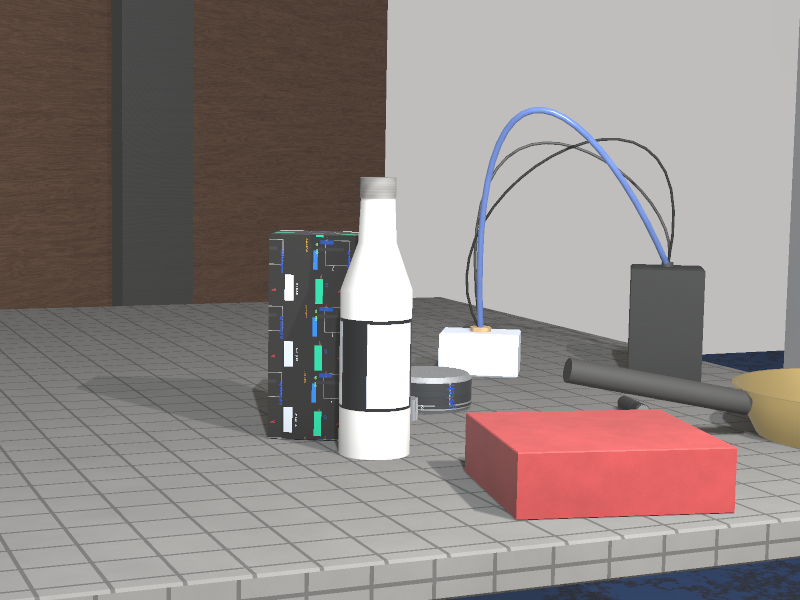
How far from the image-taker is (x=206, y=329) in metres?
2.029

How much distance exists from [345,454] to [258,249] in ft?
13.842

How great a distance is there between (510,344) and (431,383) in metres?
0.248

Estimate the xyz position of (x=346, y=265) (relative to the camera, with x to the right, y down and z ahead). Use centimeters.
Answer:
(-4.6, -3.0, 127.7)

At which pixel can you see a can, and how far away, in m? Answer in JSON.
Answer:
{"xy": [441, 389], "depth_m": 1.427}

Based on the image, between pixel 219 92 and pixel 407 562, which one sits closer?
pixel 407 562

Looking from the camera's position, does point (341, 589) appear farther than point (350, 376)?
No

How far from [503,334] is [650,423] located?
521 mm

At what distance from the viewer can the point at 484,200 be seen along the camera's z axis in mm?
1621

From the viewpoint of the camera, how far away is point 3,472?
1153 millimetres

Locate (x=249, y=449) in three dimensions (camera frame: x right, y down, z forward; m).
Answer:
(-0.127, 0.126, 1.254)

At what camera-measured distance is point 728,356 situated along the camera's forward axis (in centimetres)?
676.7

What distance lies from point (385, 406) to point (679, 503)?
27.2 centimetres

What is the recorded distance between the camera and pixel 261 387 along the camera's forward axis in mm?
1566

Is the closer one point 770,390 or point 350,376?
point 350,376

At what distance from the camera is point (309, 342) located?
128.7 centimetres

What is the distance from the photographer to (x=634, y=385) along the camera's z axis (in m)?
1.298

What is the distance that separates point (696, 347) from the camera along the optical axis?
162.7 cm
